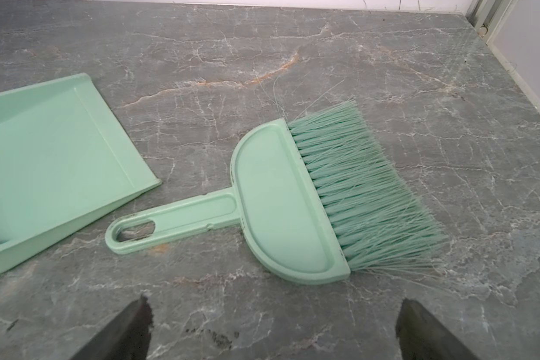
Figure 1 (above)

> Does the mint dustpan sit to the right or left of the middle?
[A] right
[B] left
B
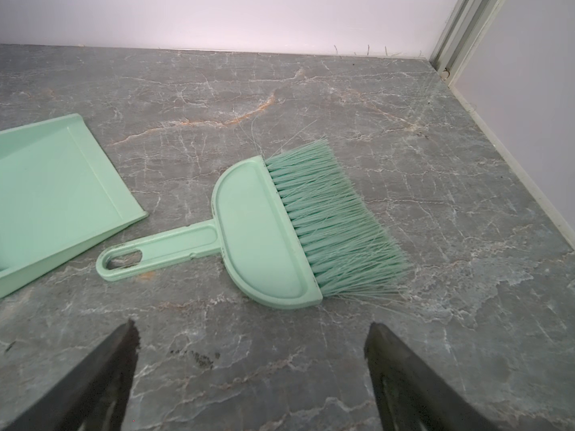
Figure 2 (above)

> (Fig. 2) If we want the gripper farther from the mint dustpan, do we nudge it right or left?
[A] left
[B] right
B
